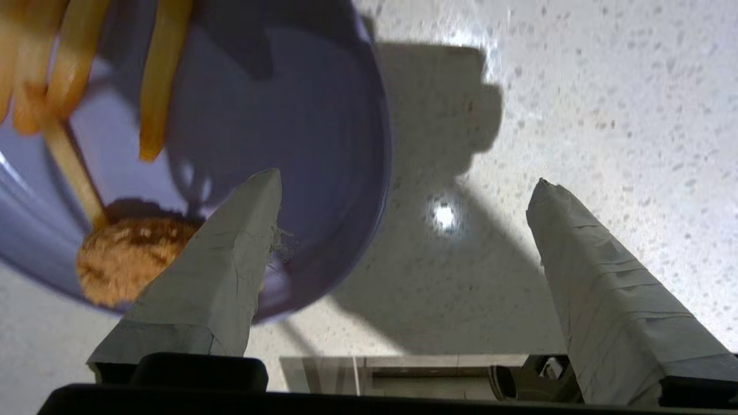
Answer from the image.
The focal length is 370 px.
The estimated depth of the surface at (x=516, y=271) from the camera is 0.20 m.
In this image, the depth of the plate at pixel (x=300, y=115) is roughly 0.16 m.
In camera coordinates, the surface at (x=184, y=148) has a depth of 0.17 m.
